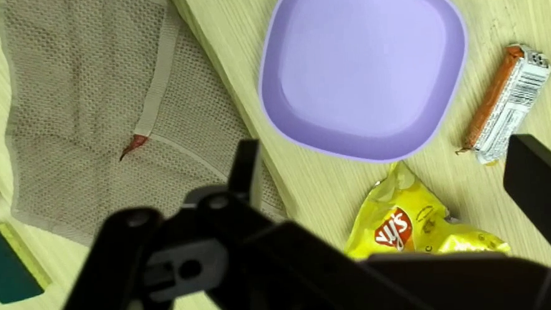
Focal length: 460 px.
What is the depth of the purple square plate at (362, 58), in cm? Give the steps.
True size ≈ 18.6 cm
Opposite edges: (264, 42), (457, 87)
Apparent size = √((457 - 264)² + (87 - 42)²) = 198 px
Distance = focal length × true size / apparent size = 460 × 18.6 / 198 = 43.2 cm
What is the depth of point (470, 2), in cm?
42.4
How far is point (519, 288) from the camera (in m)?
0.085
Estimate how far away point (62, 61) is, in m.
0.480
